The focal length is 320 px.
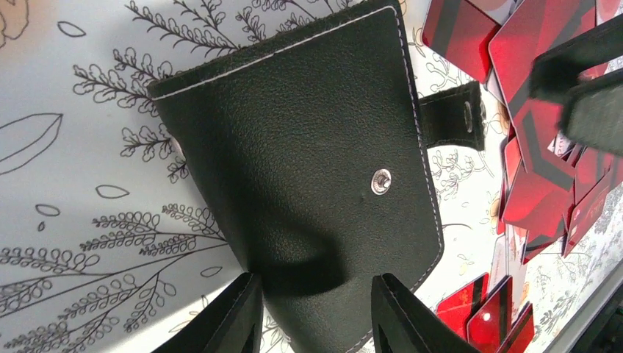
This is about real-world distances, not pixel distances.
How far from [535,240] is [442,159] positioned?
0.450 feet

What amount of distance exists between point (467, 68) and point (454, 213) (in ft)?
0.239

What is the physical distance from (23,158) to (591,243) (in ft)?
1.423

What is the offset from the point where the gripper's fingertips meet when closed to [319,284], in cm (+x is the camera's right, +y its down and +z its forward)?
(0.0, 0.0, 0.5)

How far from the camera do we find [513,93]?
6.60 inches

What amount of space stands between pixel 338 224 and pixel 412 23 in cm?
8.3

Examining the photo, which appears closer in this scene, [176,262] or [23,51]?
[23,51]

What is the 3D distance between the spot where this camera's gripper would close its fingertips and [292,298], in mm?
9

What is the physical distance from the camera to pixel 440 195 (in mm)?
157

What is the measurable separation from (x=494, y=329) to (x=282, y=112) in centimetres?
23.7

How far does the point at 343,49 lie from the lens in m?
0.085

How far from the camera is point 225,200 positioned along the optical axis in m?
0.081

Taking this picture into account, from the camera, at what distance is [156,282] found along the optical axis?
0.089 metres

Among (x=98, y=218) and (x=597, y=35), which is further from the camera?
(x=597, y=35)

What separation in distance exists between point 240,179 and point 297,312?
48 mm

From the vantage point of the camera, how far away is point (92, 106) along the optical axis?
0.073 m

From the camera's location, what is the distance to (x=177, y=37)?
79 mm

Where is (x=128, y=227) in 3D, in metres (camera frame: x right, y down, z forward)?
(-0.048, 0.014, 0.082)

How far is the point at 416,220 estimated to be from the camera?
119 mm

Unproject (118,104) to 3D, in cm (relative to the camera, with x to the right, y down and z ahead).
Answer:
(-4.6, -1.7, 7.5)

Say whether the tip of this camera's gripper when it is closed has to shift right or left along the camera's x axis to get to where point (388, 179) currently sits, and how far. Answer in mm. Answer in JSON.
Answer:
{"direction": "right", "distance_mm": 23}

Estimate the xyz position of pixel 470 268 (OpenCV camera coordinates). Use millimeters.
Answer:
(95, 56, 190)

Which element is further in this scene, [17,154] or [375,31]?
[375,31]

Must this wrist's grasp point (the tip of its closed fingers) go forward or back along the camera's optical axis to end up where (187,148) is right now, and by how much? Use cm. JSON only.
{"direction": "back", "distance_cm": 1.9}

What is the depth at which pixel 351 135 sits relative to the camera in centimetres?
9.3
